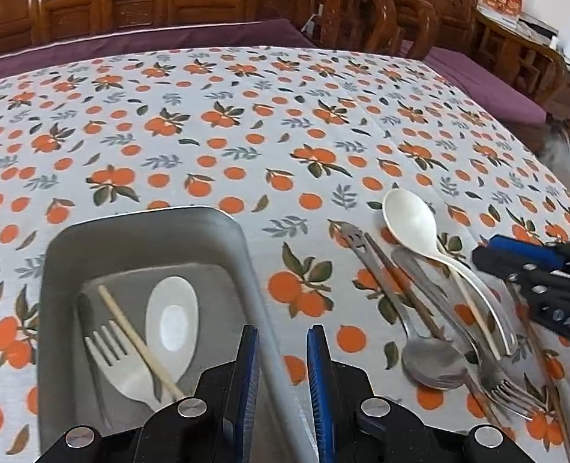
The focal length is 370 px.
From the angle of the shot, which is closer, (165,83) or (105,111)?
(105,111)

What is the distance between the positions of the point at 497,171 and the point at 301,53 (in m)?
0.401

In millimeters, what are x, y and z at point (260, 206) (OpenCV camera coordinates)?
(-21, -22, 319)

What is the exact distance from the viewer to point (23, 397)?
0.170 meters

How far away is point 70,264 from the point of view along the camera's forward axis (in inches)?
8.18

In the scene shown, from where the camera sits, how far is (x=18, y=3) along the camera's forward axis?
2.646 feet

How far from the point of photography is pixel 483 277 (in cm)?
29.6

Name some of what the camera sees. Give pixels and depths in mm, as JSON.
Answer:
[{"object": "grey metal tray", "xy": [63, 252], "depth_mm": 200}, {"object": "chopstick", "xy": [141, 348], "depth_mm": 197}, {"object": "white fork", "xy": [117, 366], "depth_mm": 185}, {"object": "white plastic spoon", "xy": [411, 222], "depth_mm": 310}]

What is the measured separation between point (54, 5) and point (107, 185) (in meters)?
1.075

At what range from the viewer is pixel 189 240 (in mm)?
243

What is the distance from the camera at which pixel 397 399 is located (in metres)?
0.212

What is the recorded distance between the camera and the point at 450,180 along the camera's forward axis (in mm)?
397

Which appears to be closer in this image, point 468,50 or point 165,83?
point 165,83

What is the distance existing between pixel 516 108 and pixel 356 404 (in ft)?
4.066

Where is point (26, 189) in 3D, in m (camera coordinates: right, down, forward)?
(-0.251, -0.044, 0.295)

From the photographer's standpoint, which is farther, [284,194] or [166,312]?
[284,194]

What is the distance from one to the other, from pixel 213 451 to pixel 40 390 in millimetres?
121

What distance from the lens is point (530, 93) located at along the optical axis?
1.134 m
